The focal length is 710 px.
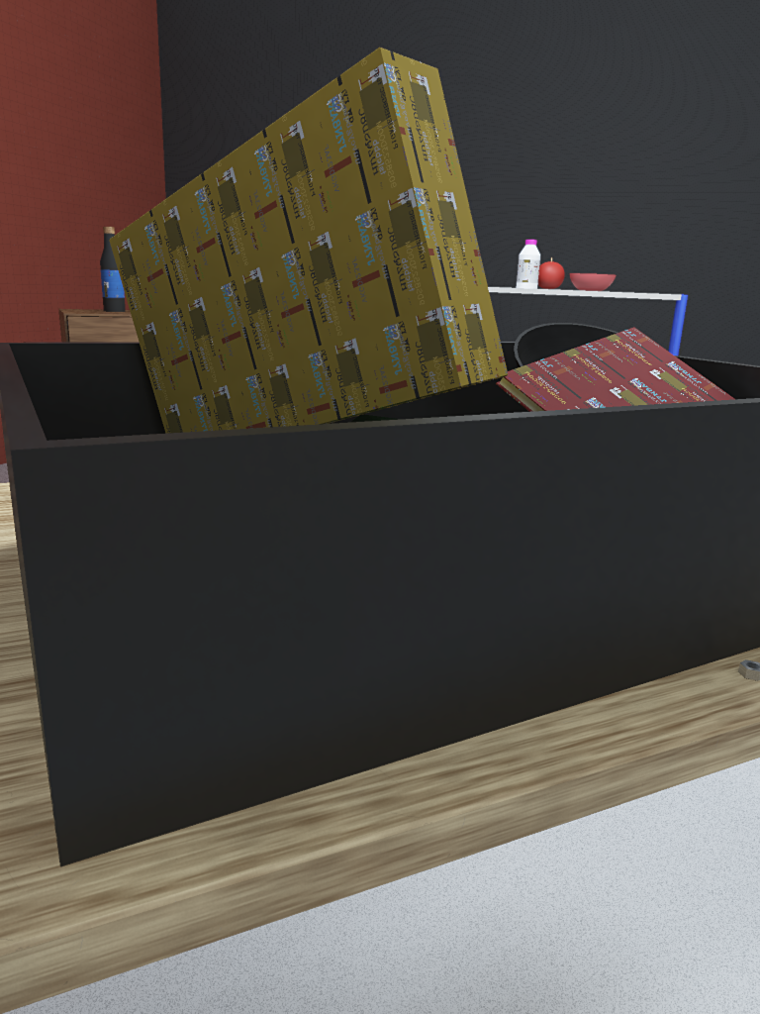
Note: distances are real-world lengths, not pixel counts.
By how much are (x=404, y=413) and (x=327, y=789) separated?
0.482 metres

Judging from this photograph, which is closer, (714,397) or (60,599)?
(60,599)

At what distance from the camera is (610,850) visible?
1194mm

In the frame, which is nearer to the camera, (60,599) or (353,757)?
(60,599)

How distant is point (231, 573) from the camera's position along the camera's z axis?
0.282 metres

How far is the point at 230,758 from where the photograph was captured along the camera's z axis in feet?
1.006

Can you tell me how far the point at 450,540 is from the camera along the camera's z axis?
0.330 meters

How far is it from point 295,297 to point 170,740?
29.5cm

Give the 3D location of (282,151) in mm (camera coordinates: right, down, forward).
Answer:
(-61, -222, 443)

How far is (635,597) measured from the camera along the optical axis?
0.407 meters

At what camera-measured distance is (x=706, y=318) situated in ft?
11.572

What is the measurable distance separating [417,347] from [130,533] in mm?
222

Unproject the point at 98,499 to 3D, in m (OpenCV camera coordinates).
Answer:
(-0.099, -0.003, 0.250)

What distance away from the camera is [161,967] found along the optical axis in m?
0.959

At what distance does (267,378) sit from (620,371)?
0.287 metres

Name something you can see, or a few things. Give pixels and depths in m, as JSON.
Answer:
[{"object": "box", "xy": [317, 265], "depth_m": 0.450}]

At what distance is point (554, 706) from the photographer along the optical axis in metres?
0.400

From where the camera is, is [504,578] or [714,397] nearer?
[504,578]
